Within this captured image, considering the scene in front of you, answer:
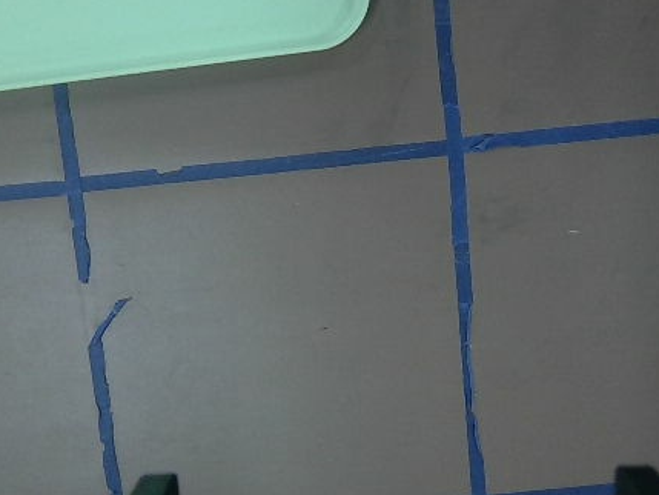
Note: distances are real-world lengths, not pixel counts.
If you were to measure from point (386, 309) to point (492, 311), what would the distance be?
0.069 m

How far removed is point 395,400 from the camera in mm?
473

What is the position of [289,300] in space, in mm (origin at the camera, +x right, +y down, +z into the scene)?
(-26, 34, 464)

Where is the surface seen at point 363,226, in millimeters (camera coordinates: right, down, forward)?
(22, -13, 456)

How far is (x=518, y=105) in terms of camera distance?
1.453 ft

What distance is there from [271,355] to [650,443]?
0.847 ft

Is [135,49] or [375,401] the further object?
[375,401]

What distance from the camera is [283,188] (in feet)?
1.488

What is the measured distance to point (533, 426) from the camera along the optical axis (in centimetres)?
47.3

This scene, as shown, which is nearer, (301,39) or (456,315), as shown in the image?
(301,39)

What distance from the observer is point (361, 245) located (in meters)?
0.458

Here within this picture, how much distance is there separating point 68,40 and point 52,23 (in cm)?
1.4

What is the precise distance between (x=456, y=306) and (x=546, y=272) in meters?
0.061

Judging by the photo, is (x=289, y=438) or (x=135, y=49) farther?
(x=289, y=438)

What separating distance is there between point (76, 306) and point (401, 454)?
235 millimetres

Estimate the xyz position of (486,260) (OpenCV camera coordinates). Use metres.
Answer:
(0.101, 0.008, 0.458)

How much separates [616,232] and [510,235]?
68 mm

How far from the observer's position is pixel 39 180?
456mm

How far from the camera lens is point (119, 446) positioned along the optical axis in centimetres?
48.1

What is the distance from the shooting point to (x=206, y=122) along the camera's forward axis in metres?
0.449

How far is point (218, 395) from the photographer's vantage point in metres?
0.475
